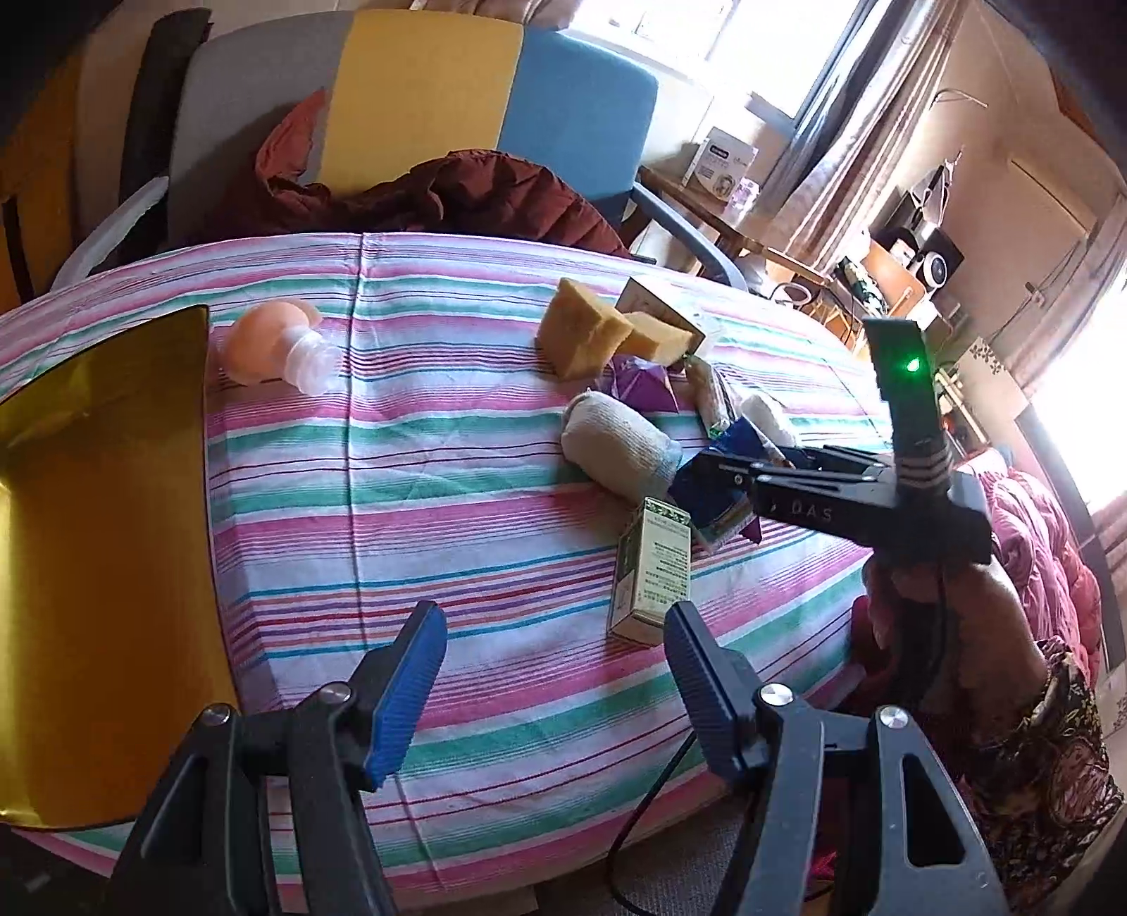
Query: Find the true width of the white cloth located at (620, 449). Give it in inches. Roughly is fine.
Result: About 2 inches.
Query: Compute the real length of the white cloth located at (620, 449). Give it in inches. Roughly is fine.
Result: About 3 inches.
